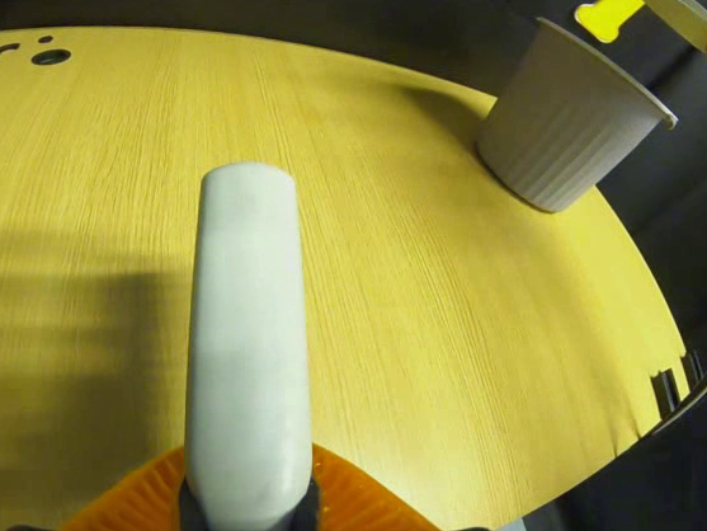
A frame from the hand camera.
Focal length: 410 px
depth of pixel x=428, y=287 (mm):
357
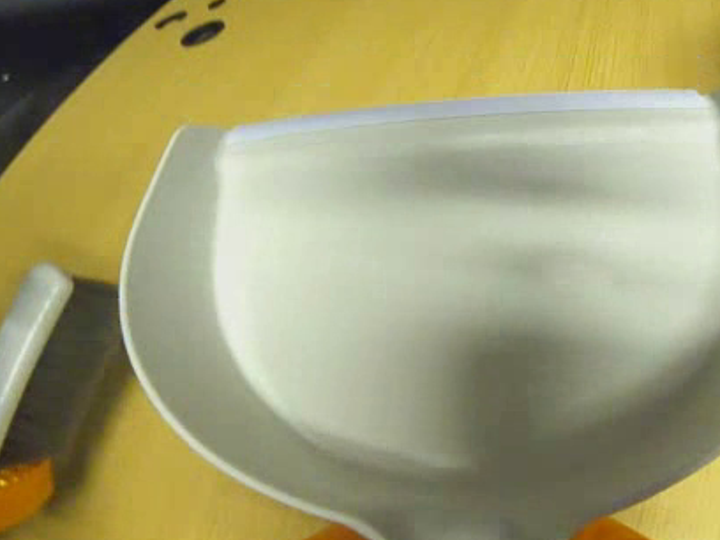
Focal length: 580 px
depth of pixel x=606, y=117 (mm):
158
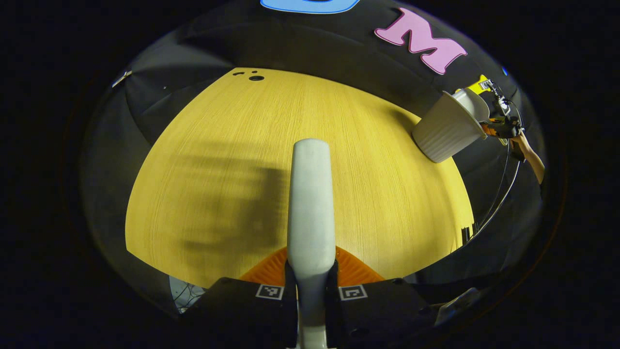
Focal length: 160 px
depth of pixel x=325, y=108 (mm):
407
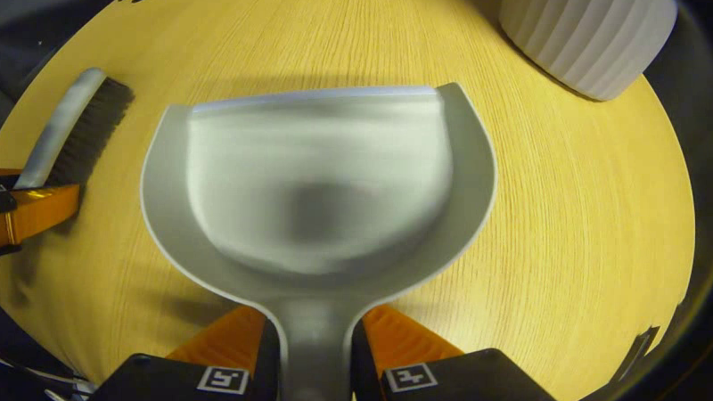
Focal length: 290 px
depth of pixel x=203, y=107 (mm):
169
